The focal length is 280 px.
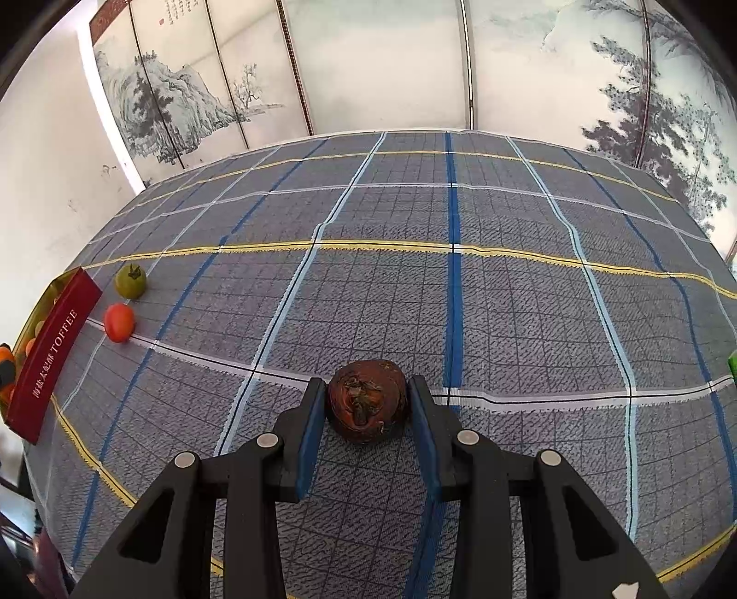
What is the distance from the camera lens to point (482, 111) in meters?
0.579

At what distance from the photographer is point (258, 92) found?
2.476 feet

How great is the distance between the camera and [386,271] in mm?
184

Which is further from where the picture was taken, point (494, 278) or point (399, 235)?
point (399, 235)

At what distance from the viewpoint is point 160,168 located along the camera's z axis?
1.203 meters

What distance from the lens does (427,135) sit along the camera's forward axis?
0.382 metres

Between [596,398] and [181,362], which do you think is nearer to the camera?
[596,398]

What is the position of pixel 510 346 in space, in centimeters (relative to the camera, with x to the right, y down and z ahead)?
(7.5, 1.7, 13.5)

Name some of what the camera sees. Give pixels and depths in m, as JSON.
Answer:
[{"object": "dark brown wrinkled fruit", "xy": [367, 401], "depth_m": 0.102}]

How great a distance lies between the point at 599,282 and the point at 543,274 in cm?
4.9

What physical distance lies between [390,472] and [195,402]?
4.58 inches

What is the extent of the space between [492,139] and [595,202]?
0.213 m

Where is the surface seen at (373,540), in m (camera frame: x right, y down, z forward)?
(0.003, 0.091, 0.087)

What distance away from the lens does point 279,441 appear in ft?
0.239

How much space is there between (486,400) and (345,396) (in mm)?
65

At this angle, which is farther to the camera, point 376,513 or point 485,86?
point 485,86

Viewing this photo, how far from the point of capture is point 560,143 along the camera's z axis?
1.697 ft

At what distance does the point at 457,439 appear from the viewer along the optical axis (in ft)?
0.242
